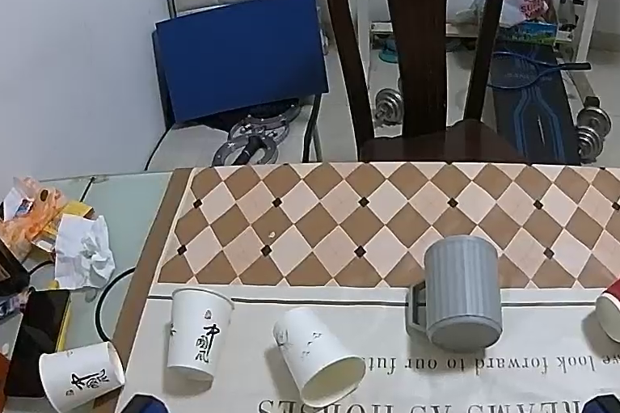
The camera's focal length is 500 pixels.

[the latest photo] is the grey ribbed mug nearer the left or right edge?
right

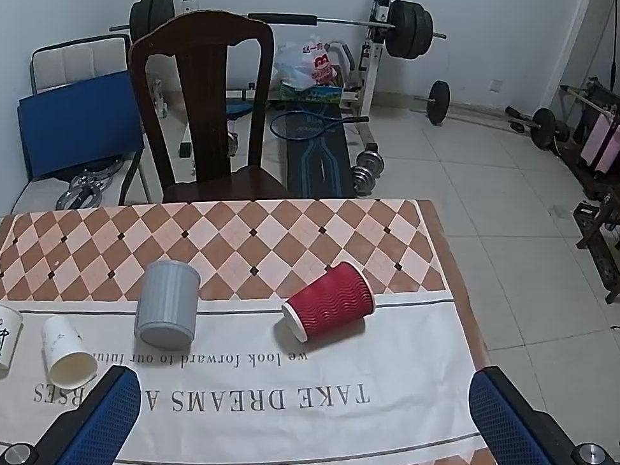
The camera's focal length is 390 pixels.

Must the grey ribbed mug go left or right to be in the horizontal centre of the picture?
right

